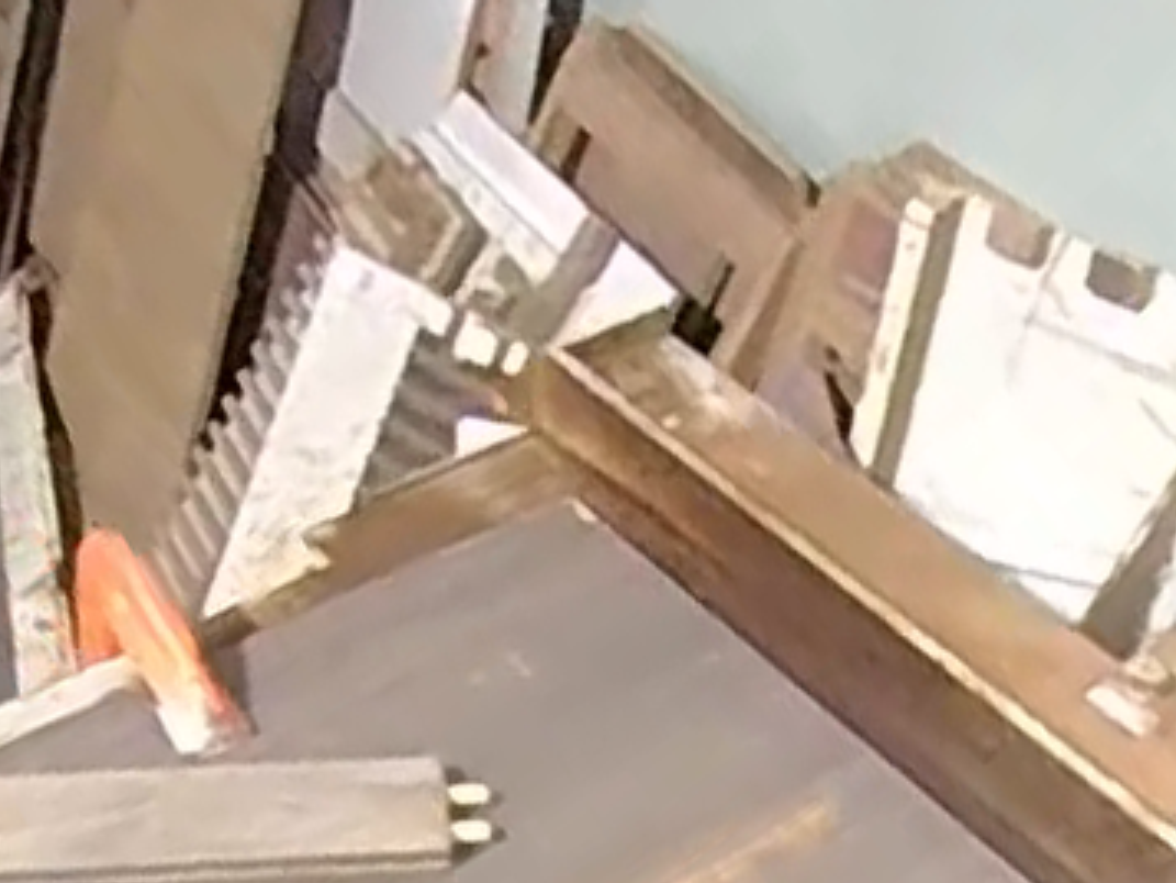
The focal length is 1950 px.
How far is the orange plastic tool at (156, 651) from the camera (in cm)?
87.5
